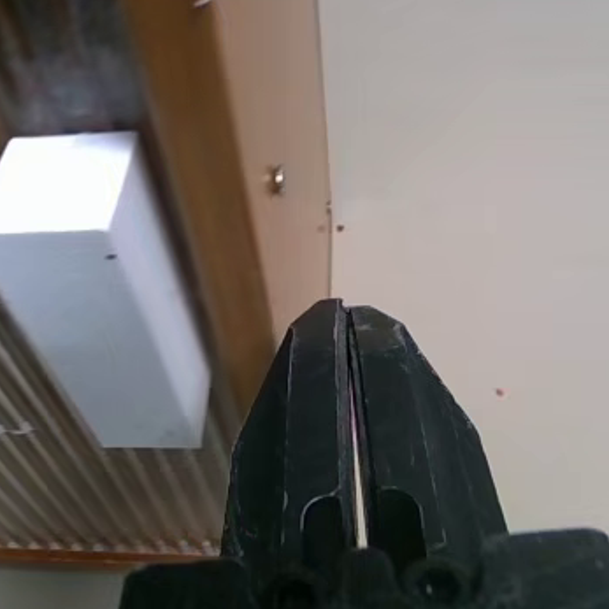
(1) Range to the white handle seen at 92,286?
Solution: 8.0 cm, roughly.
(2) Hey, how wide's the white handle seen at 92,286?
Solution: Roughly 2.1 cm.
